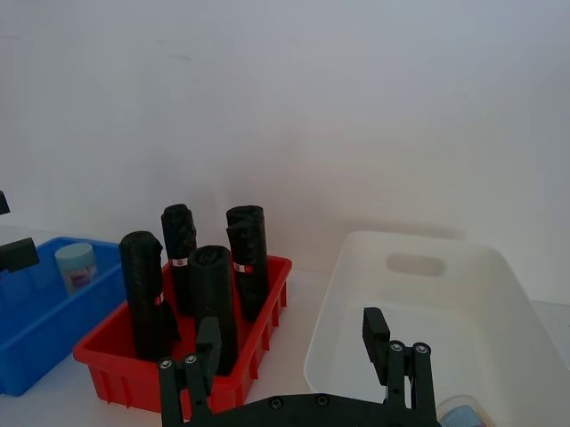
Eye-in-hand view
[request] So how far away from us is the surface at (x=551, y=350) in this picture? Round it.
[reply] 29 cm
[request] Is the camera closer to the surface at (x=380, y=43) than to the surface at (x=317, y=176)? (Y/N)
[reply] Y
[request] What's the range from the camera to the surface at (x=289, y=28)? Round it.
[reply] 49 cm
[request] What distance is the surface at (x=229, y=86) from the camera at? Round it.
[reply] 54 cm
[request] What distance is the surface at (x=280, y=117) from the camera at? Round it.
[reply] 54 cm
[request] Distance of the surface at (x=353, y=167) from the lens? Round it.
[reply] 53 cm
[request] How far would I have to move to get from the surface at (x=280, y=117) to the surface at (x=380, y=43) in a straight line? Round it.
[reply] 17 cm
